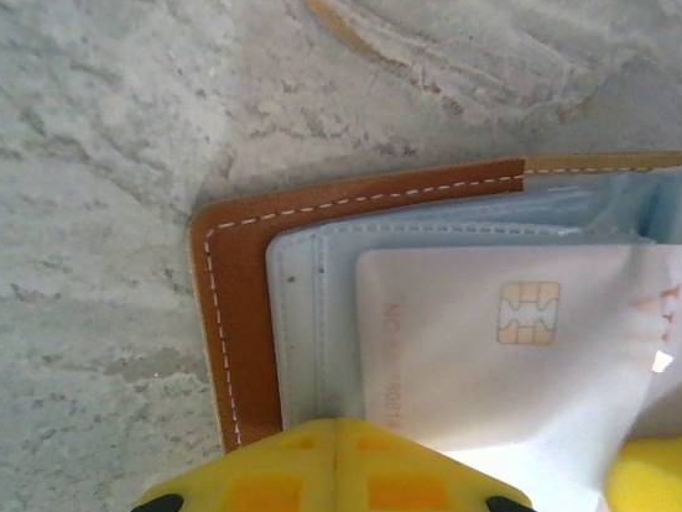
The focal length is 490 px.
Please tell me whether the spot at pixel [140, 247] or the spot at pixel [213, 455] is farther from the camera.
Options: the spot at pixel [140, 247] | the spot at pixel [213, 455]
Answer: the spot at pixel [213, 455]
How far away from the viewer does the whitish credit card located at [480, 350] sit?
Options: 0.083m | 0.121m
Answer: 0.083m
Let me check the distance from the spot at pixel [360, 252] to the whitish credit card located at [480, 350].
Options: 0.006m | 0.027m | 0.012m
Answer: 0.027m
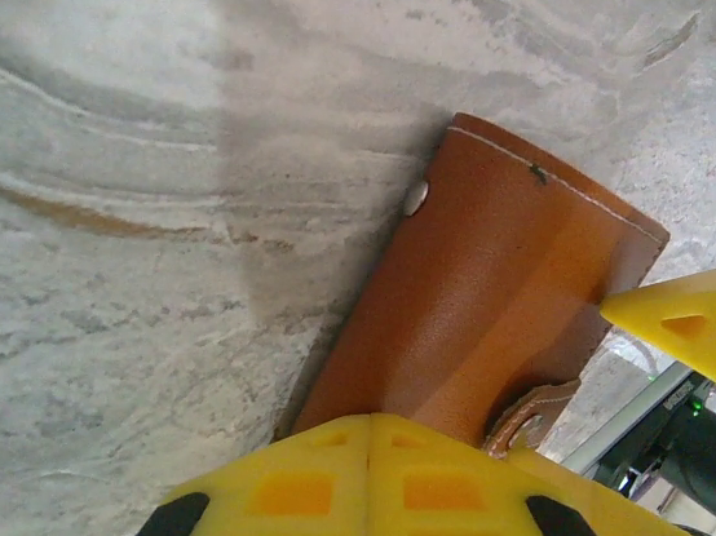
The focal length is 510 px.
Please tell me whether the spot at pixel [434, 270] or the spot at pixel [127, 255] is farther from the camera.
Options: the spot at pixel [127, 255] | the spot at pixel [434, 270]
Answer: the spot at pixel [434, 270]
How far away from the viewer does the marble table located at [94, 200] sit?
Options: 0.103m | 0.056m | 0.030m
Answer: 0.056m
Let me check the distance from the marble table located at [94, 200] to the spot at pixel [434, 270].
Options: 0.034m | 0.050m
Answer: 0.050m
